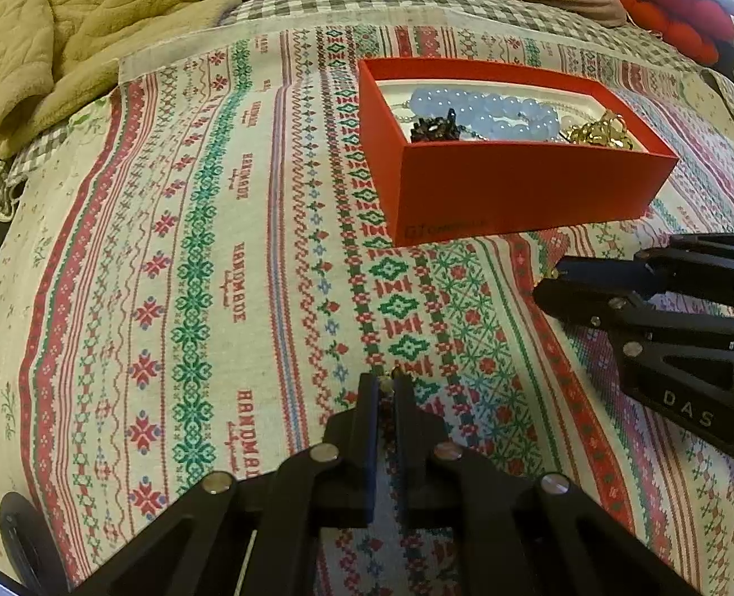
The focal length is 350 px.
In terms of distance to the camera, which is greater: point (x=603, y=487) or point (x=148, y=224)?
=> Point (x=148, y=224).
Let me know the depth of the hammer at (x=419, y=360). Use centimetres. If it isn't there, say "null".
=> null
Checking: how far is point (x=384, y=82) from my camera right now in centimetres?
=> 16.2 cm.
How far is it from point (x=374, y=59) over to the patterned cloth at (x=184, y=282) in centimetres? If it isn't there, say "null".
=> 14.8 cm.
